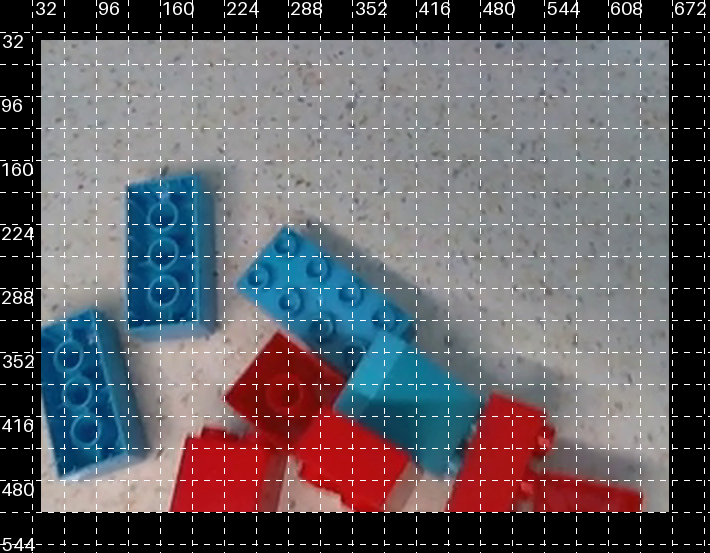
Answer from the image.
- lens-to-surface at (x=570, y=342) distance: 30.3 cm
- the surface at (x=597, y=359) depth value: 30.0 cm
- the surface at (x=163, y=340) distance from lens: 32.6 cm
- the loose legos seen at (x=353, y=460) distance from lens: 23.9 cm
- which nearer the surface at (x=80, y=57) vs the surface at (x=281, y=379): the surface at (x=281, y=379)
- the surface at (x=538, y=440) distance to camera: 26.5 cm
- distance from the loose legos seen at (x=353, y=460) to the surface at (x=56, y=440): 13.1 cm
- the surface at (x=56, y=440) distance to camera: 29.6 cm
